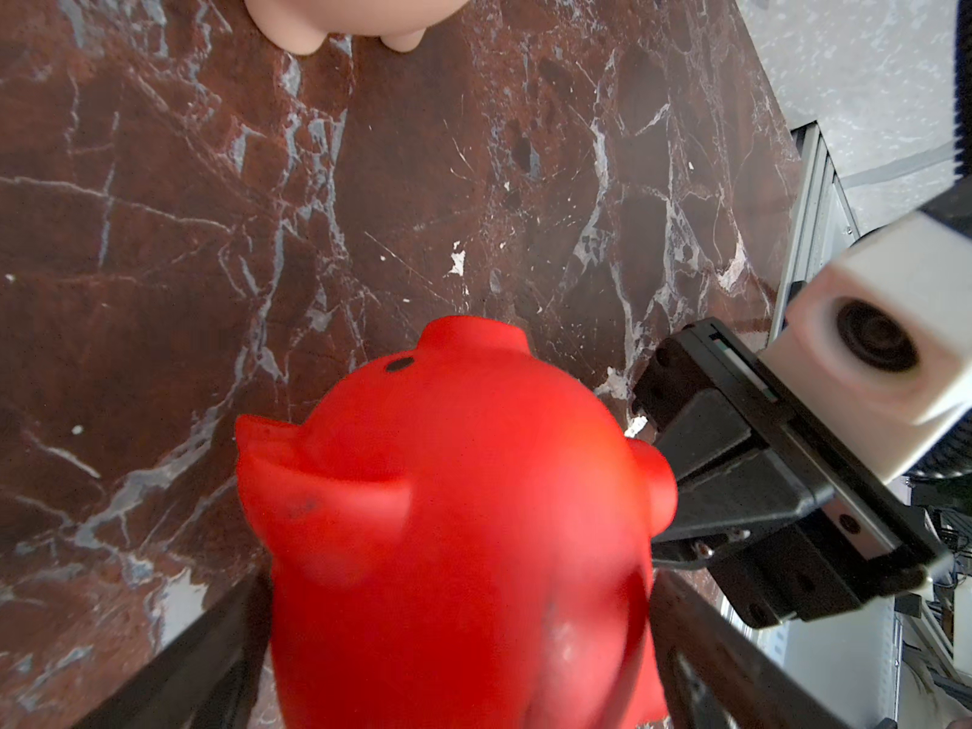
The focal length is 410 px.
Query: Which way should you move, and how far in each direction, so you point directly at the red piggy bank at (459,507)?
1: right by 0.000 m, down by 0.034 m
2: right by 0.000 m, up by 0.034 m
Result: 2
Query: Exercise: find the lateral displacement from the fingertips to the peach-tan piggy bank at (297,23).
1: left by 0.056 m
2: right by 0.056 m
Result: 1
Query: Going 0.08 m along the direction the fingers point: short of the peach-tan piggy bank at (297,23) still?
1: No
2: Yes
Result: 2
